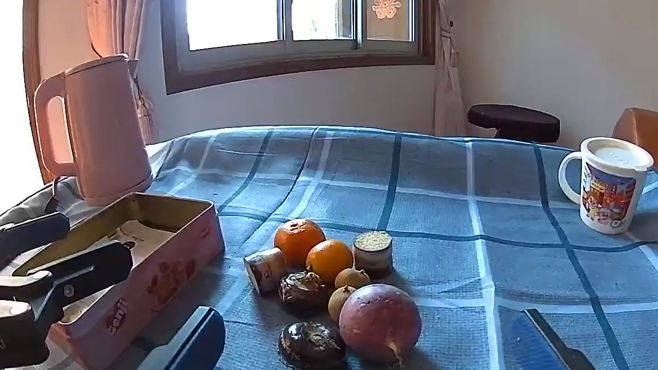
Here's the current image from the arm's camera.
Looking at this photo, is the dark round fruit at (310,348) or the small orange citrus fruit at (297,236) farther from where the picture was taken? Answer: The small orange citrus fruit is deeper.
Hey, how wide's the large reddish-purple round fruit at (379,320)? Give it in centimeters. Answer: Probably around 5.0 cm.
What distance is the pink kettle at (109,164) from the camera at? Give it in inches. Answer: Its depth is about 17.1 in.
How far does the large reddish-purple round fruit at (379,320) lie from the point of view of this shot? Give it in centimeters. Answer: 19.5 cm.
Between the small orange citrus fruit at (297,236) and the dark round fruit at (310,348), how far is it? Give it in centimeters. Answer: It comes to 12.9 cm.
